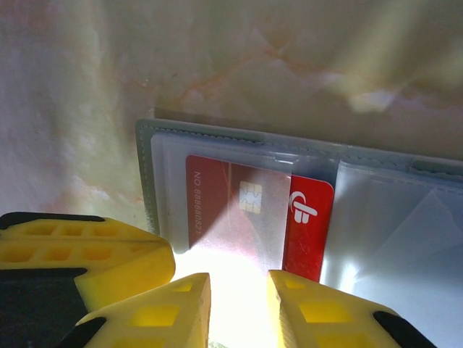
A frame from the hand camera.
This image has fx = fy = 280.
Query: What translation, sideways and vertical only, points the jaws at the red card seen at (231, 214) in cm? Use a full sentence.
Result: The planar move that aligns the end effector with the red card seen at (231, 214) is 0.2 centimeters left and 1.5 centimeters up.
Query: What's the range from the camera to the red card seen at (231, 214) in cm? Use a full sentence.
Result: The range from the camera to the red card seen at (231, 214) is 10.4 centimeters.
